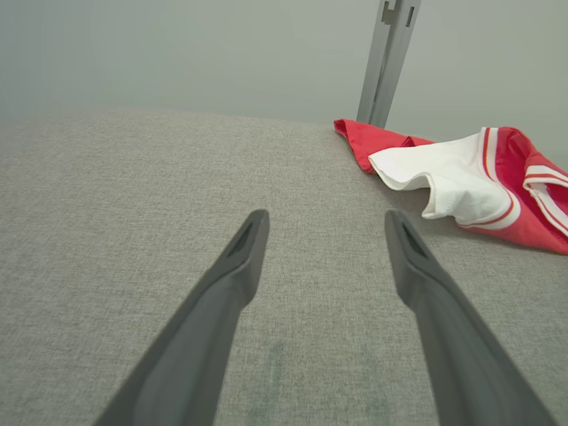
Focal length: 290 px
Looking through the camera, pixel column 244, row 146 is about 308 mm away.
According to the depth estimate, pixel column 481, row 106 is 613 mm from the camera.
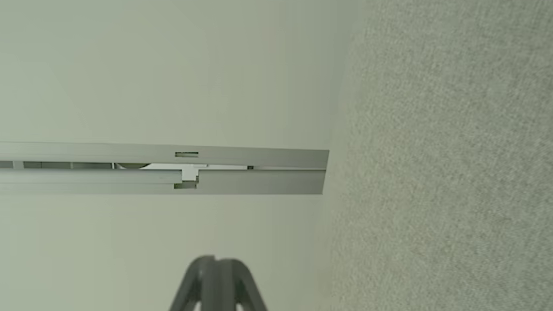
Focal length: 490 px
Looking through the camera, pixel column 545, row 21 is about 197 mm away.
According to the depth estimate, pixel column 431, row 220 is 257 mm from the camera.
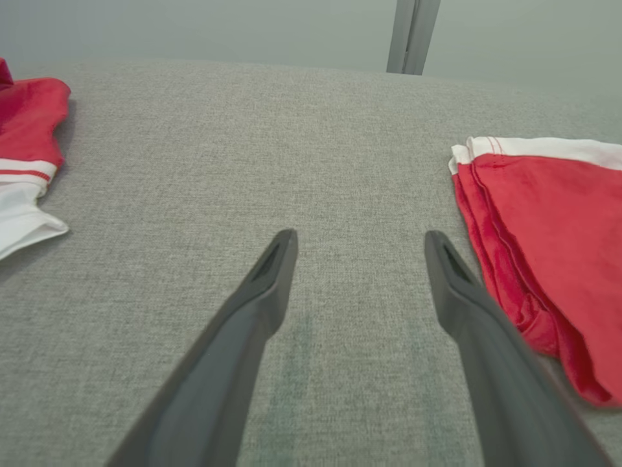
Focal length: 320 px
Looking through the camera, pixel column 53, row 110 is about 216 mm away.
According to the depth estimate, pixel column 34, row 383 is 125 mm from the camera.
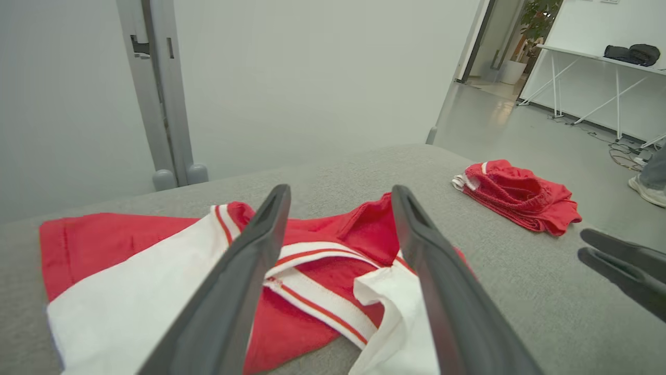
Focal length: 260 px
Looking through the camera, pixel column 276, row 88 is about 591 mm away.
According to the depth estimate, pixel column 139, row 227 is 226 mm from the camera.
